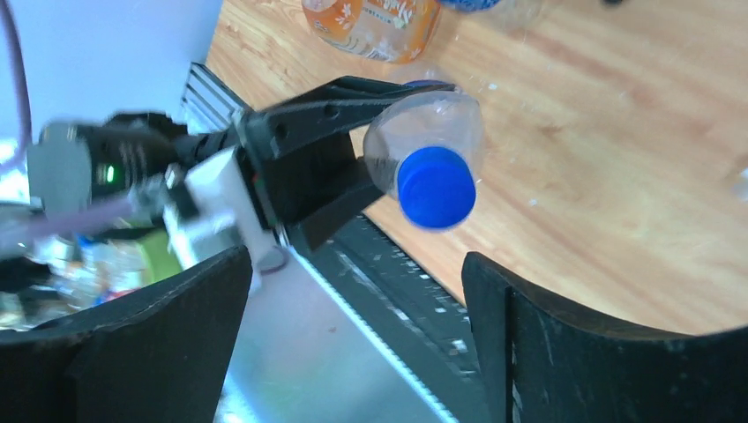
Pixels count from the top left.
Question: In a depth image where larger numbers mean farther from the camera, which would have the larger value, the blue cap at <437, 193> or the bottle at <380, 30>?
Answer: The bottle

Question: Is it true that the blue cap at <437, 193> is closer to the camera than the bottle at <380, 30>?
Answer: Yes

